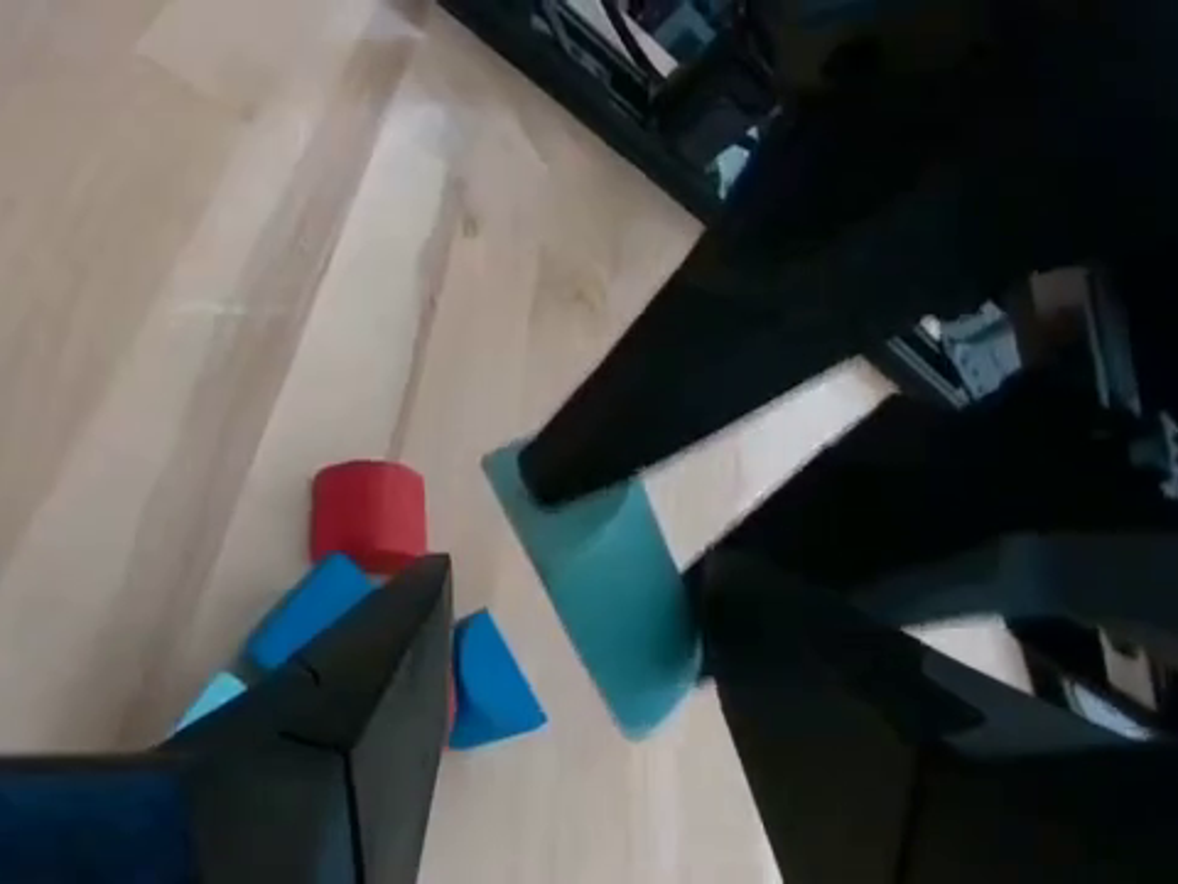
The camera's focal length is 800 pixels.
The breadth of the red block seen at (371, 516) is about 34 mm.
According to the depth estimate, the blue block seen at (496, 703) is 225 mm from the camera.
